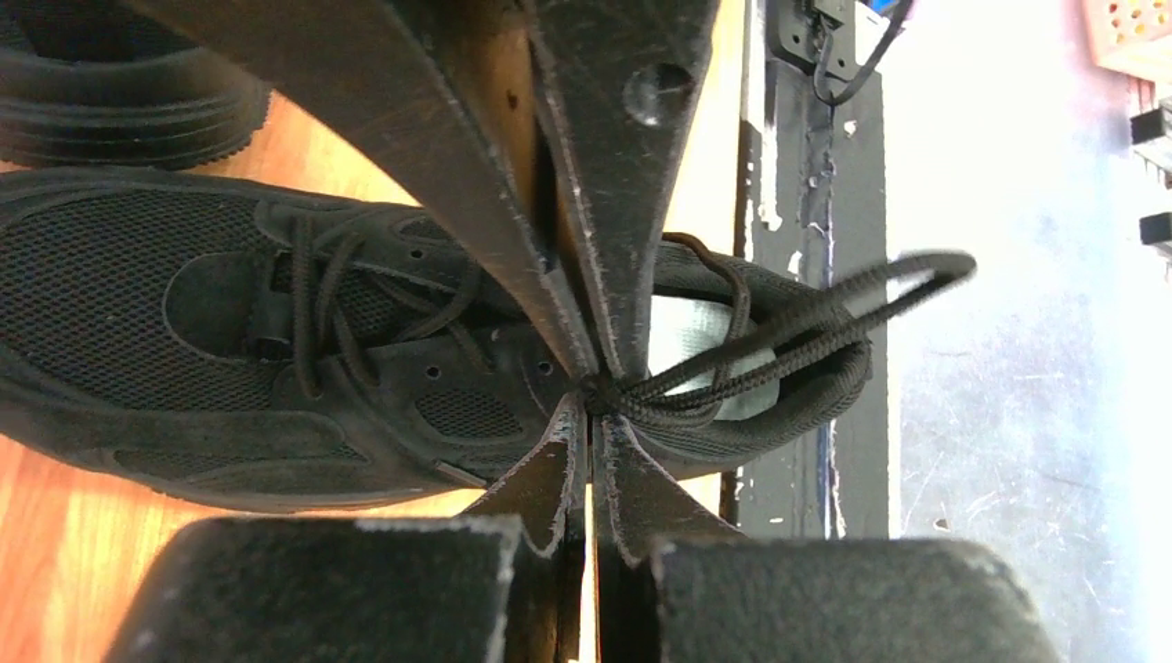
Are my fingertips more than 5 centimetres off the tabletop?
Yes.
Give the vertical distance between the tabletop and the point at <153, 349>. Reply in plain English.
The point at <153, 349> is 6.8 centimetres above the tabletop.
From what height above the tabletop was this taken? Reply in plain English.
The lens's height over the tabletop is 24.3 centimetres.
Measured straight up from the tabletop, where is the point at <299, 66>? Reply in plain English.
The point at <299, 66> is 17.8 centimetres above the tabletop.
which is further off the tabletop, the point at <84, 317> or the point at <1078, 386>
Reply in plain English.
Of the point at <84, 317> and the point at <1078, 386>, the point at <84, 317> is higher.
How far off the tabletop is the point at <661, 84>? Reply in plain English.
Relative to the tabletop, the height of the point at <661, 84> is 19.1 centimetres.
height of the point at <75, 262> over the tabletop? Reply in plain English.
Measured up from the tabletop, the point at <75, 262> is at 6.6 centimetres.
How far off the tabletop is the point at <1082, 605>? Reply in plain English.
The point at <1082, 605> is 0.0 centimetres above the tabletop.
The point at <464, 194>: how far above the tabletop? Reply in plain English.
The point at <464, 194> is 16.4 centimetres above the tabletop.
